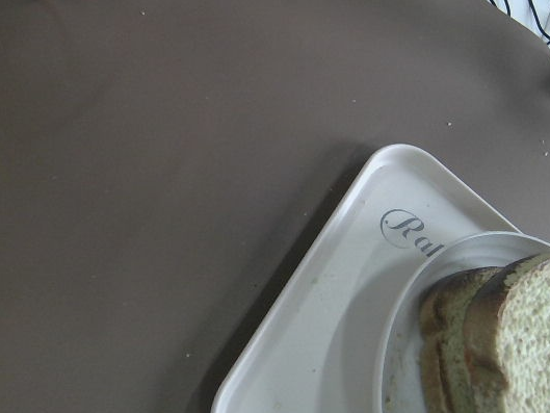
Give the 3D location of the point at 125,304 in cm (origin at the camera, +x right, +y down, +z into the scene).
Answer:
(-7.1, 4.7, 23.0)

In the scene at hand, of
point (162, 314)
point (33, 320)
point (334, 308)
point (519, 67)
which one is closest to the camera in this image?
point (33, 320)

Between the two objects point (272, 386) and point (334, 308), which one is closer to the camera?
point (272, 386)

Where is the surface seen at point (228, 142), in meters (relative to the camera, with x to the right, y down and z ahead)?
(-0.027, -0.037, 0.275)

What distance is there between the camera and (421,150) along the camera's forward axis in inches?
12.09

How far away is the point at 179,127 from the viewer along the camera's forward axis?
267mm

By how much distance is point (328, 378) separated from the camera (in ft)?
0.833

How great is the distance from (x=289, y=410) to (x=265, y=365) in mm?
25

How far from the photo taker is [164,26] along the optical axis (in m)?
0.282

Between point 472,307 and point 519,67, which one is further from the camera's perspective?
point 519,67

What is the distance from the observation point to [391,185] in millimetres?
306

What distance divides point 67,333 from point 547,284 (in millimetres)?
231

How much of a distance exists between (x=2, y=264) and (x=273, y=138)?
156 millimetres

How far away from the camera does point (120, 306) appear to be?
22.9cm

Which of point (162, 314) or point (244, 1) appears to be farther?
point (244, 1)

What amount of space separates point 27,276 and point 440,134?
0.269m

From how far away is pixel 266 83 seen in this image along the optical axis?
0.974ft

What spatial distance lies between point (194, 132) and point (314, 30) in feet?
0.385

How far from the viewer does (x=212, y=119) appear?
0.276m

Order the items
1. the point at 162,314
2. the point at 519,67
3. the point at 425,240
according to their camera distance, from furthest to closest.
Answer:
1. the point at 519,67
2. the point at 425,240
3. the point at 162,314

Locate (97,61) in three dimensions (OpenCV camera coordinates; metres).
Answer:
(-0.097, -0.079, 0.261)

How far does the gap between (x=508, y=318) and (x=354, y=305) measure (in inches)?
3.09

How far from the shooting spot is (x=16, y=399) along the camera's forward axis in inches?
8.00
